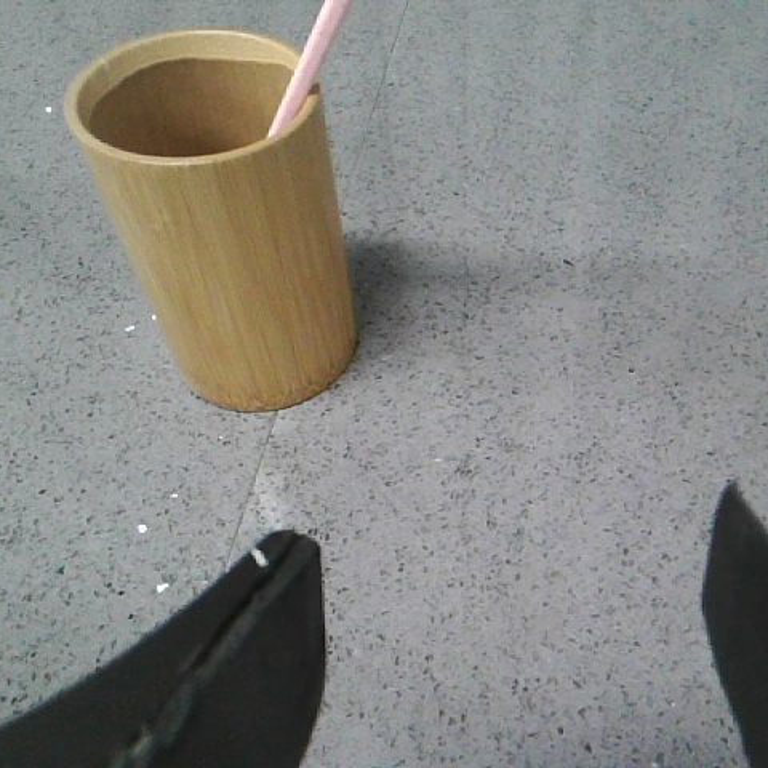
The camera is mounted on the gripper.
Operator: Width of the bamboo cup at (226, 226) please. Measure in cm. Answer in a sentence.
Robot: I'd say 7.8 centimeters.
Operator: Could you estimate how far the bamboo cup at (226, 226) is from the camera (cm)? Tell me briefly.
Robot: Around 26.2 centimeters.
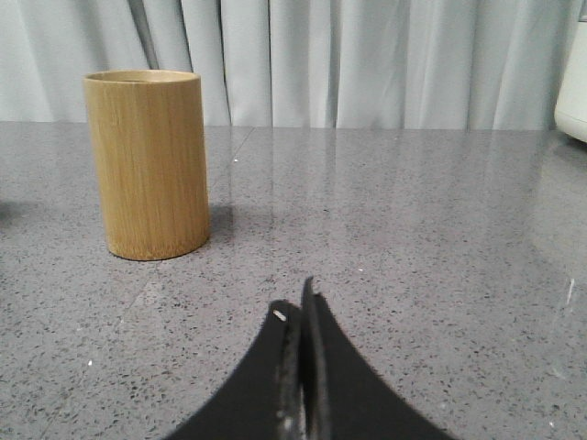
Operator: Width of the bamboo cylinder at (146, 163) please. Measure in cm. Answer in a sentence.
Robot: I'd say 7.7 centimeters.
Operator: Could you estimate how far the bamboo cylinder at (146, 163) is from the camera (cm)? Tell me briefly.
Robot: Around 31.1 centimeters.
